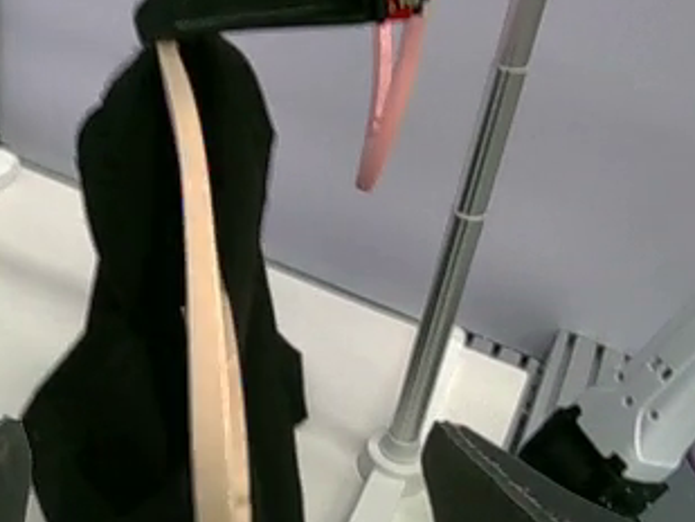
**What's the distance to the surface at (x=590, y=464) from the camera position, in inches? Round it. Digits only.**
23

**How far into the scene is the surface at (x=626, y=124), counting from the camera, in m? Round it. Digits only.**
0.82

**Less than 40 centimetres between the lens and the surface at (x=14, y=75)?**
no

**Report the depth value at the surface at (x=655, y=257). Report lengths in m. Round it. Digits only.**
0.88

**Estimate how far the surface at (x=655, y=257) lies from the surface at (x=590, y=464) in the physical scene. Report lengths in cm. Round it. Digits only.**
35

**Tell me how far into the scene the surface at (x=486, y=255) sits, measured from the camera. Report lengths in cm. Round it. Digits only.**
94

